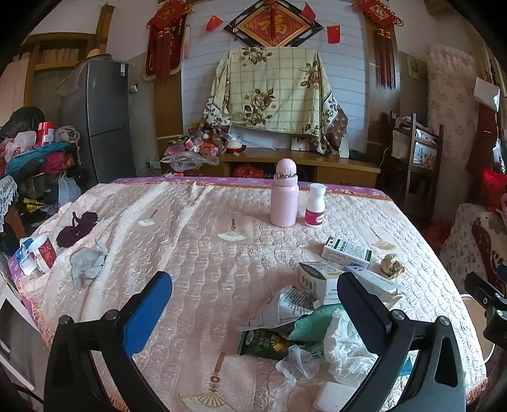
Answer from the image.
If the camera focused exactly on the green snack wrapper near <262, 342>, would the white pill bottle near <315, 206> be blurred because it lies behind the focus or in front of the focus? -> behind the focus
Stretching a string straight from the camera to each, which of the white pill bottle near <315, 206> or the paper leaflet near <279, 310> needs more string? -> the white pill bottle
In 'the pink bottle near <284, 197> is ___ the camera than the paper leaflet near <279, 310>', which phrase, closer to or farther from, would make the sentence right? -> farther from
